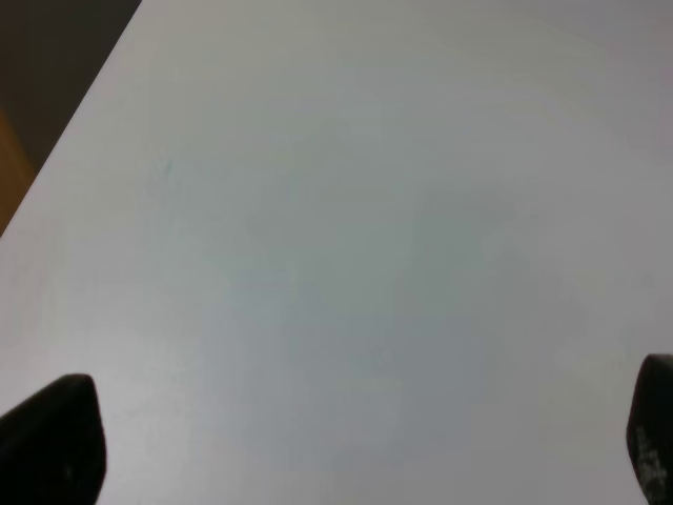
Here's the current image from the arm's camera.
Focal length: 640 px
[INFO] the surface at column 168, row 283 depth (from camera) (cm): 40.3
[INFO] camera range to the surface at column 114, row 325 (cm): 38.6
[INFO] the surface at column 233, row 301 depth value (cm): 39.9
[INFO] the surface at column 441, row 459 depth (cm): 35.5
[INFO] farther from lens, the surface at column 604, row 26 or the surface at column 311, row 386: surface at column 604, row 26
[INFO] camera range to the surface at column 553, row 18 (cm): 56.8
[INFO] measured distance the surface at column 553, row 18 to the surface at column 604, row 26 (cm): 4.4
